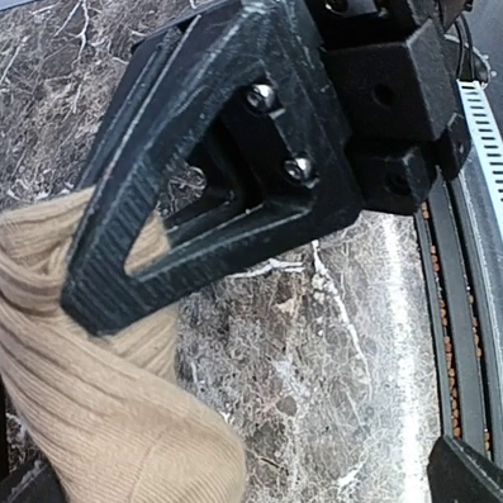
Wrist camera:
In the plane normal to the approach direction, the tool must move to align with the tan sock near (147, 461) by 1.0 in left and 0.2 in up.
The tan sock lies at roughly 3.5 in from the camera.
